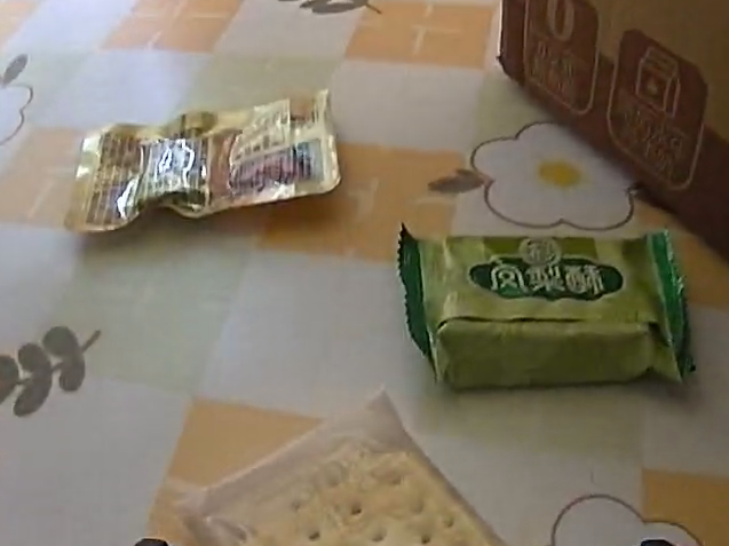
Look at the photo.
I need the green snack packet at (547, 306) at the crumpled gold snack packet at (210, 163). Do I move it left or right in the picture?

Left.

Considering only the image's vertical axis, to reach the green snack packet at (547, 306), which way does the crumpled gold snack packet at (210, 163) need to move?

Down.

